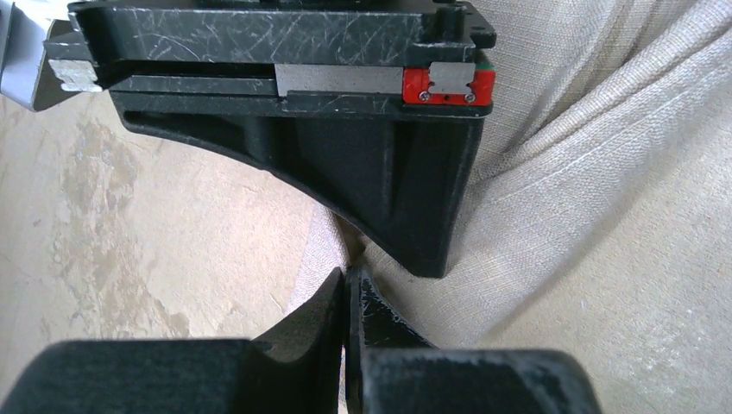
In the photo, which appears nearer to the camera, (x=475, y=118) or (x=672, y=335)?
(x=475, y=118)

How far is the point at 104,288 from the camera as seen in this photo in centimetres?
27.8

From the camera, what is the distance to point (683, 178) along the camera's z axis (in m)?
0.13

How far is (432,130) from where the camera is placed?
0.349ft

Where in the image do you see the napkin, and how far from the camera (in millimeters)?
(602, 213), 137 millimeters

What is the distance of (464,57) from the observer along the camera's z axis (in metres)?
0.07

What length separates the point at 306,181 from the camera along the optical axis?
0.12 meters

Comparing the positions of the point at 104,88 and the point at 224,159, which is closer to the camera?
the point at 104,88

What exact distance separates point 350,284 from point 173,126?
73 mm

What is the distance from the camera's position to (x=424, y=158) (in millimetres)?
113

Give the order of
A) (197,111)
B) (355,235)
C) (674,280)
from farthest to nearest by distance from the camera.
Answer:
(355,235) → (674,280) → (197,111)

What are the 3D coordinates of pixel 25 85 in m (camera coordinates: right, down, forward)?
(-0.106, -0.038, 0.112)

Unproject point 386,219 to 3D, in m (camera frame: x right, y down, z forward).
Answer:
(0.005, 0.003, 0.131)

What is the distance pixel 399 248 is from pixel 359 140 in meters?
0.05

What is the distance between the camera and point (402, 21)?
2.78 inches

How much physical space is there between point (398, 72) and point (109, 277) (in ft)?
0.96

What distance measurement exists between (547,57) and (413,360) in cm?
14.4

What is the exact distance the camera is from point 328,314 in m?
0.10
